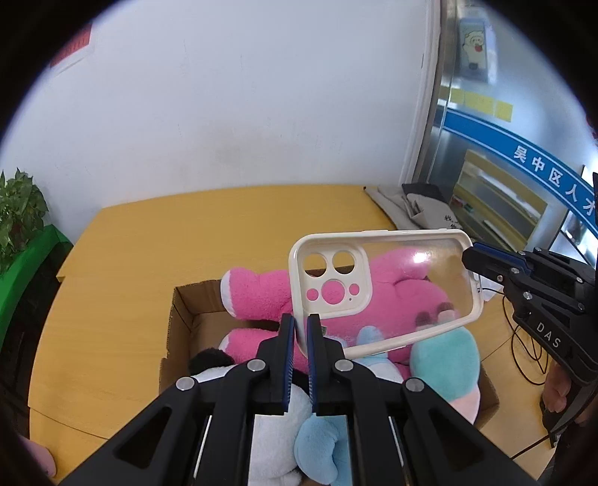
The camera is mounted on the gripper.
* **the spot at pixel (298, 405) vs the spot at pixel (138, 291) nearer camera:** spot at pixel (298, 405)
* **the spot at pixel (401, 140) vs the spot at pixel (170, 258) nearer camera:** spot at pixel (170, 258)
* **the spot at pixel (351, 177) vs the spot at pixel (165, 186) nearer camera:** spot at pixel (165, 186)
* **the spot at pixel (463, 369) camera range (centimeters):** 18.9
